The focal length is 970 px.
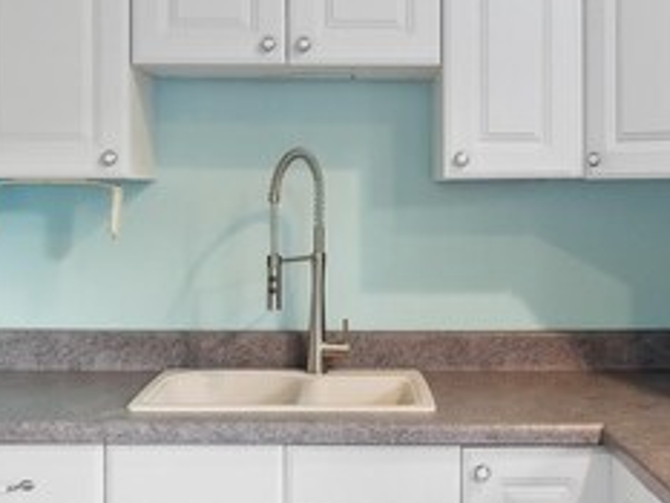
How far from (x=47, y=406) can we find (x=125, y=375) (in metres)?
0.36

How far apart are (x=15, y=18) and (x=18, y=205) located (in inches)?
19.4

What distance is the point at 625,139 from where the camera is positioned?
6.36 ft

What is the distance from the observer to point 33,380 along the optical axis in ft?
7.25

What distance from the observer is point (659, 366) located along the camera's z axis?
231cm

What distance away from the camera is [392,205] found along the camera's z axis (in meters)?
2.32

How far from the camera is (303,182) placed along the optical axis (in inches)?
91.5

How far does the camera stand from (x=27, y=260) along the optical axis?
2.35m

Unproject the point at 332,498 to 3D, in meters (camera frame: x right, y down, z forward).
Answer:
(0.00, 0.44, 1.79)

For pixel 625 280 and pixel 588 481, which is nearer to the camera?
pixel 588 481

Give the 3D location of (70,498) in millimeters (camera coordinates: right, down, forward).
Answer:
(-467, 437, 1801)

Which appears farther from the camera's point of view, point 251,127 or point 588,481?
point 251,127

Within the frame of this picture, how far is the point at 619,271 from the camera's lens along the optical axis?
7.64 feet

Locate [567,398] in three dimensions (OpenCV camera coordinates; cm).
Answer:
(47, 29, 197)

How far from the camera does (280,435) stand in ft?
5.84

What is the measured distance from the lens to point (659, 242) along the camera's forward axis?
2.33 meters

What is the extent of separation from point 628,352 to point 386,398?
60 centimetres

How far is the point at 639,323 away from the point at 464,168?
663 millimetres

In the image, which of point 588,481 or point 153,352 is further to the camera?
point 153,352

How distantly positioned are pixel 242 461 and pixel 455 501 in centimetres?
39

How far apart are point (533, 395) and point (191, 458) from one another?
70 cm
